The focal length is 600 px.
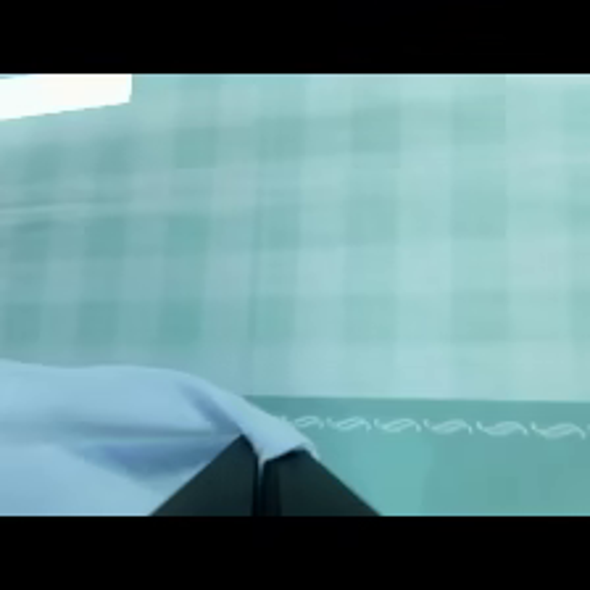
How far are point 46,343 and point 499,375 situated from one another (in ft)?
1.231

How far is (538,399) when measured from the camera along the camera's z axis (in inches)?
16.36

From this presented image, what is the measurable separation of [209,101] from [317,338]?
0.773 feet

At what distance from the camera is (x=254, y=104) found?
0.521 metres

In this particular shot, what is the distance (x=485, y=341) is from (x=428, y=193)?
0.402 ft

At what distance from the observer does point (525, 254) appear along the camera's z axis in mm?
438

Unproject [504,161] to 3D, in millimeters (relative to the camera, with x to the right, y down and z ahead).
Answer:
(185, -124, 452)

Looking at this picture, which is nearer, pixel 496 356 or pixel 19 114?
pixel 496 356

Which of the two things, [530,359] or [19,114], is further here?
[19,114]

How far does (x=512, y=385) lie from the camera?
42.2cm

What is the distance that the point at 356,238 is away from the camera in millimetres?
476

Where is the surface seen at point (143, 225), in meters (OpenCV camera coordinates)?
(-0.099, -0.090, 0.531)

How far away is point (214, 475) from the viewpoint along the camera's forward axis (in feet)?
0.500

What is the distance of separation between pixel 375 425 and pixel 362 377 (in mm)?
36

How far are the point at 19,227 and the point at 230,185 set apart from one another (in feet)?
0.690

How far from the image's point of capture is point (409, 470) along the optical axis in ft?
1.410

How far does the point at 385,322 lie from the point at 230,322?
0.125m

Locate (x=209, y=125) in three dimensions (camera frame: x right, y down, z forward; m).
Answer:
(-0.041, -0.178, 0.530)

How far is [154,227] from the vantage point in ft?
1.732

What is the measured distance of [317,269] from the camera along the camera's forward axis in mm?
480
